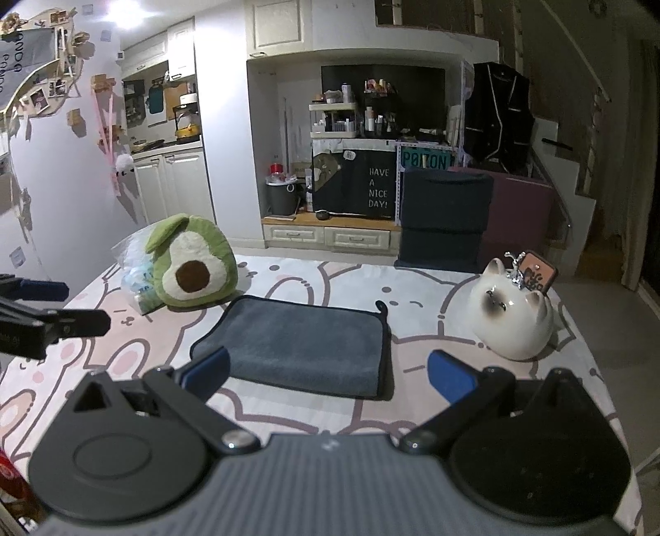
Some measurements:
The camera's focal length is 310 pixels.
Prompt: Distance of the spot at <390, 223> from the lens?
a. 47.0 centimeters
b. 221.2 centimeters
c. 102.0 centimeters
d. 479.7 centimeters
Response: b

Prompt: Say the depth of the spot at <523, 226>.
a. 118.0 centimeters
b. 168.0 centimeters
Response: b

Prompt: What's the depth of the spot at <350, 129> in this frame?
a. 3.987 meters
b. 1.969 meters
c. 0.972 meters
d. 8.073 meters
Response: b

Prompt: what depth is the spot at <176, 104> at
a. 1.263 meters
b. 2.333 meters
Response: b

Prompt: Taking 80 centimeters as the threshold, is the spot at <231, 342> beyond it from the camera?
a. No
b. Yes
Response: a

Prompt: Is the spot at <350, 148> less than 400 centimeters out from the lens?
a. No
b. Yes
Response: b

